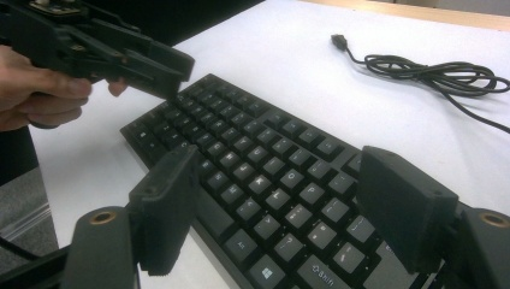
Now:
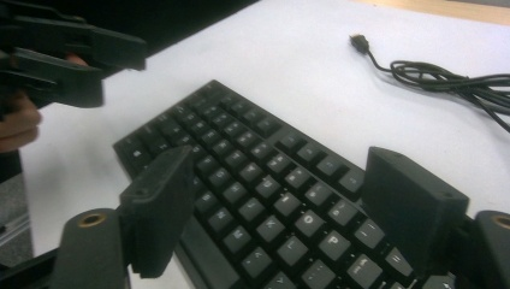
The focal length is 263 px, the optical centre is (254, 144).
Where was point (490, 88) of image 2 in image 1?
[444, 74]
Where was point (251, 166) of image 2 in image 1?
[244, 139]
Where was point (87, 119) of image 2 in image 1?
[94, 111]
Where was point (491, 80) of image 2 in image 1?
[445, 67]
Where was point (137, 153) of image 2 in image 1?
[143, 134]
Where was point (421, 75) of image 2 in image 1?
[390, 65]
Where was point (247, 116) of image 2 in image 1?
[239, 101]
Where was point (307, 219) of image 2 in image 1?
[290, 176]
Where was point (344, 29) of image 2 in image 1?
[326, 30]
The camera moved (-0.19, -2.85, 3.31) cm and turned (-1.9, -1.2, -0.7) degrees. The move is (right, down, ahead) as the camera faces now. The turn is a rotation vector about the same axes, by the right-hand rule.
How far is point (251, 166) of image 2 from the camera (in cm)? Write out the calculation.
In image 1: (244, 139)
Lens distortion: small
Without the rotation = (244, 139) rotated by (1.9, 1.2, 0.7) degrees = (250, 130)
Parallax in y = 130 - 166 = -36 px
Pixels from centre = 130 - 144 = -14 px
Depth = (focal length * move down - pixels from centre * move ahead) / parallax = (263 * (-2.85) - (-14) * 3.31) / (-36) = (-749.55 - (-46.34)) / (-36) = -703.21 / (-36) = 19.5 cm
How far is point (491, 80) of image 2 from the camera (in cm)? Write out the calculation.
In image 1: (445, 67)
Lens distortion: small
Without the rotation = (445, 67) rotated by (1.9, 1.2, 0.7) degrees = (457, 59)
Parallax in x = 457 - 491 = -34 px
Pixels from centre = 457 - 254 = 203 px
Depth = (focal length * move right - pixels from centre * move ahead) / parallax = (263 * (-0.19) - 203 * 3.31) / (-34) = (-49.97 - 671.93) / (-34) = -721.9 / (-34) = 21.2 cm
